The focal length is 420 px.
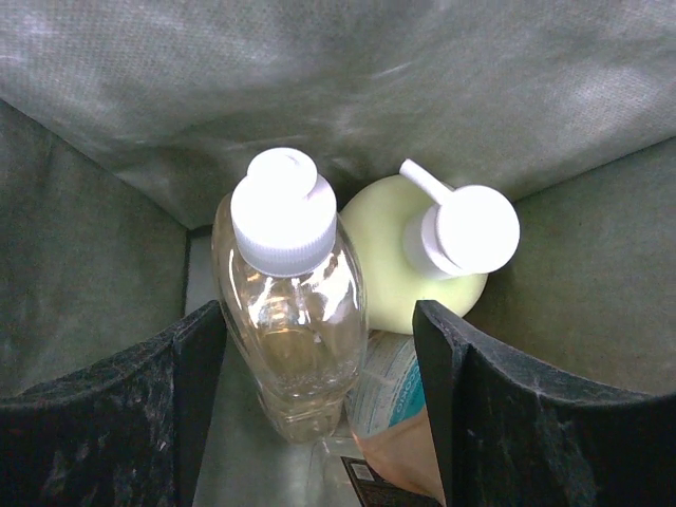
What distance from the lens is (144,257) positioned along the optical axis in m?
0.209

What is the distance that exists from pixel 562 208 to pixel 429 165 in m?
0.052

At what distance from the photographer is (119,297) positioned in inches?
7.45

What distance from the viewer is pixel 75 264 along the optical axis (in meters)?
0.154

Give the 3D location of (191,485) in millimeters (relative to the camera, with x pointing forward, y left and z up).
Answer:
(111, 40, -62)

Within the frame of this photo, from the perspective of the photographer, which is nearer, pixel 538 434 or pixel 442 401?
pixel 538 434

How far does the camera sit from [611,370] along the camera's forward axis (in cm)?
12.4

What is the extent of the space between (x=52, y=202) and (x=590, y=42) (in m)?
0.158

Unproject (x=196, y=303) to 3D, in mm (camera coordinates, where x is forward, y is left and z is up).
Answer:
(270, 93, -31)

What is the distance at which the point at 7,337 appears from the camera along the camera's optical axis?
0.123 metres

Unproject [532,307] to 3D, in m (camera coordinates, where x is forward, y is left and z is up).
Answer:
(0.166, -0.077, -0.021)

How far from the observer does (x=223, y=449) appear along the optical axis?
0.267 metres

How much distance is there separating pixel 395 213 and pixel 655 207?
0.084 m

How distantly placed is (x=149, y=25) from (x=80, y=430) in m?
0.071

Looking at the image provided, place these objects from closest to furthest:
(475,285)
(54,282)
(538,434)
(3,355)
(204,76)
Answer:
(538,434), (204,76), (3,355), (54,282), (475,285)

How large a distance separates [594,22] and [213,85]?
82 millimetres

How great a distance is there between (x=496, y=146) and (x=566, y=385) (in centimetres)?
8.8

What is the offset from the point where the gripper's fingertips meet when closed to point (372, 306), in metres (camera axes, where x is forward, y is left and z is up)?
(0.026, -0.020, -0.003)

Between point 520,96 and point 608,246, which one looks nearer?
point 520,96

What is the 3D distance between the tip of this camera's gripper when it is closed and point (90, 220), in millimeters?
97

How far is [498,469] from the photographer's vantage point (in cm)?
7.6

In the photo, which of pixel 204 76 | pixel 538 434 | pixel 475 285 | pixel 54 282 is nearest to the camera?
pixel 538 434

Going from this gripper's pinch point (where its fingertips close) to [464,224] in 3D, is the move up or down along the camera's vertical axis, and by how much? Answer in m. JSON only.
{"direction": "up", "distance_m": 0.028}

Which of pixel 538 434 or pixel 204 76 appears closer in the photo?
pixel 538 434

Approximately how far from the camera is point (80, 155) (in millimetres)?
148

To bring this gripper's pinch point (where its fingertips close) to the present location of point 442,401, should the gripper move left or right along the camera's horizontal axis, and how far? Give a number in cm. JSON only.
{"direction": "right", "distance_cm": 3.5}

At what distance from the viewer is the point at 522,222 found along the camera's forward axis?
0.178 metres
